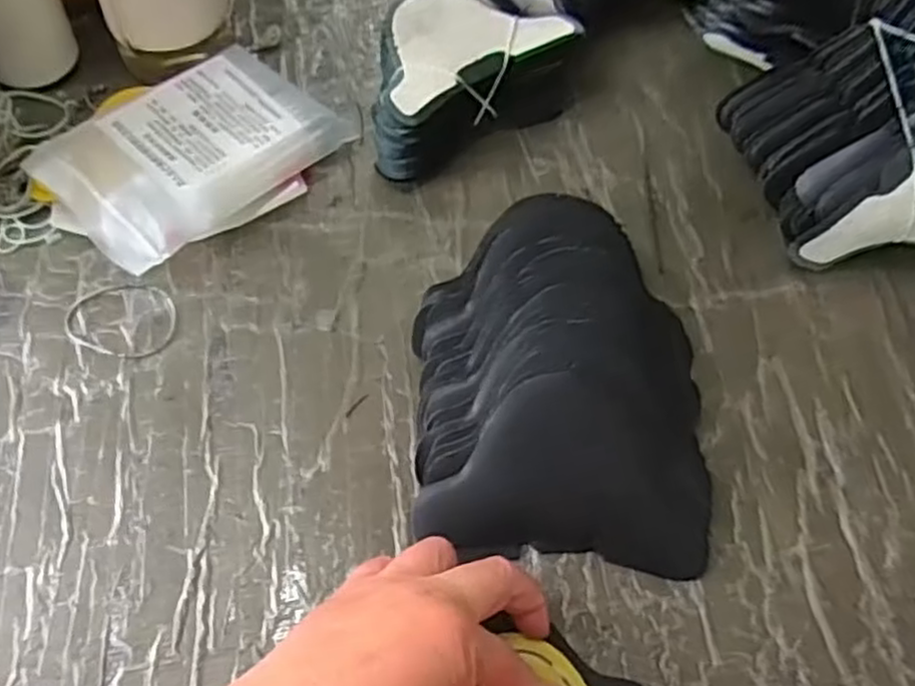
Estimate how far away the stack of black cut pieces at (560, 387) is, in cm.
38.6
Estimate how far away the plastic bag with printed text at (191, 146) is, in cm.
46.4
